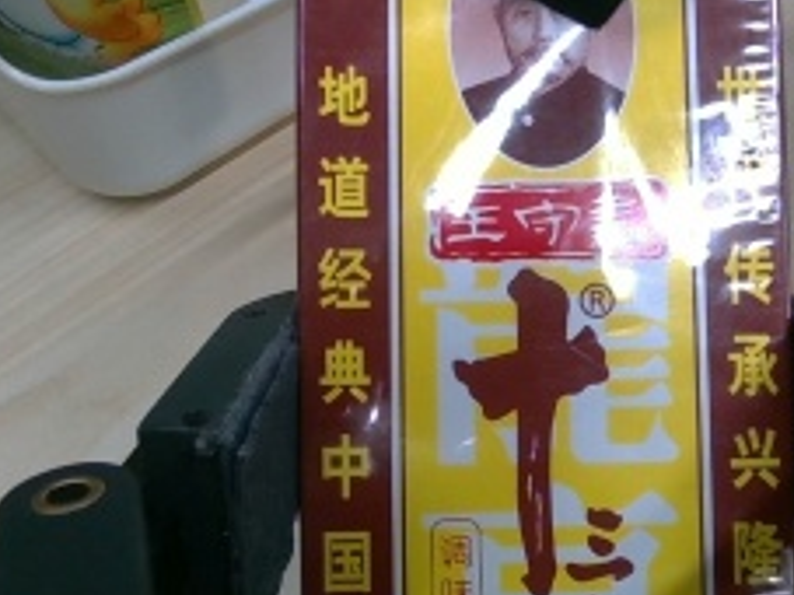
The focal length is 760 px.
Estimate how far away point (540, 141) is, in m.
0.08
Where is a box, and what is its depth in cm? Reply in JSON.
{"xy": [547, 285], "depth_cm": 8.0}
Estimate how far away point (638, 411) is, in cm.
8.0
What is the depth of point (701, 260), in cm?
8.1
